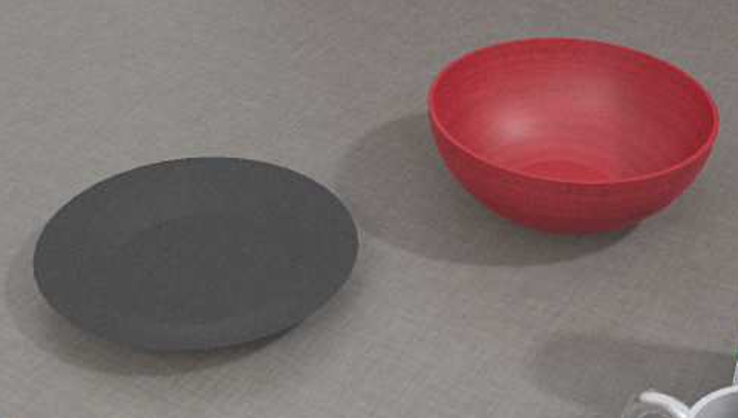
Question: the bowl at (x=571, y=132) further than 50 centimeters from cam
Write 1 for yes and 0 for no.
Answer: 1

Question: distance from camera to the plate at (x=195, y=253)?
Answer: 74.1 centimeters

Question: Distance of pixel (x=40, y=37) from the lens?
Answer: 97.2 centimeters

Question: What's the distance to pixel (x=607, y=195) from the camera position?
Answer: 69.7 centimeters

